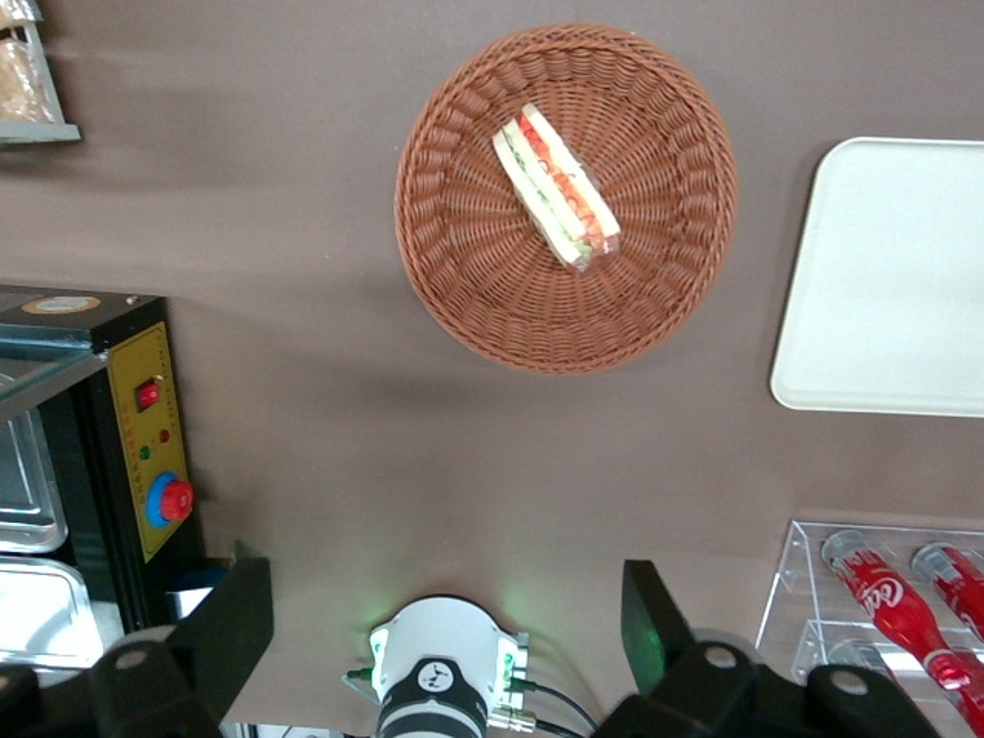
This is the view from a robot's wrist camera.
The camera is 585 mm above the work surface.
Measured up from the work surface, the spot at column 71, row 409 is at 137 mm.
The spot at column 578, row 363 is 54 mm above the work surface.
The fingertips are 454 mm off the work surface.
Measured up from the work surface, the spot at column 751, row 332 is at 0 mm.
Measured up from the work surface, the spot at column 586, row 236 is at 130 mm.
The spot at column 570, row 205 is 109 mm above the work surface.
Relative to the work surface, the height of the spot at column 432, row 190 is 28 mm.
